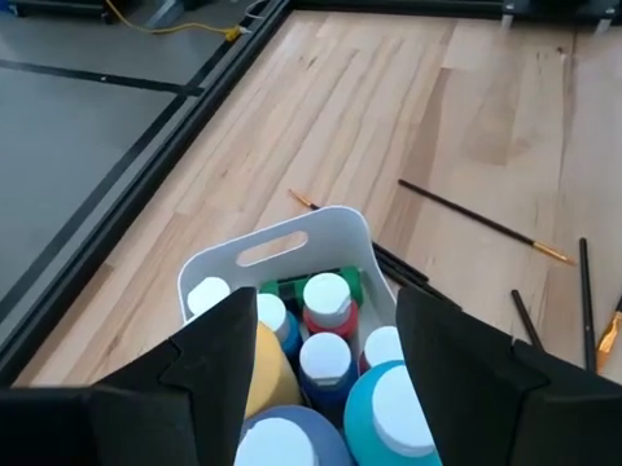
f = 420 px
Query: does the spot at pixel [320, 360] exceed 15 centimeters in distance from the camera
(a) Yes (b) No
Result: a
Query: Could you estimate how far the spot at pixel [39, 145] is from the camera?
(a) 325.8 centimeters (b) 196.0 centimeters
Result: b
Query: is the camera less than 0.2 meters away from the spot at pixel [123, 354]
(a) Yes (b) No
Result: b
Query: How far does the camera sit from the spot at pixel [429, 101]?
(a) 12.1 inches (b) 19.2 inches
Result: b
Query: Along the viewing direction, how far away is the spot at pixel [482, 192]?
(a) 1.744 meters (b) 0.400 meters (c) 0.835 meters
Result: b
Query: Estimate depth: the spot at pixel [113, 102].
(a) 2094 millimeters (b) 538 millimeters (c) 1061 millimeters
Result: a
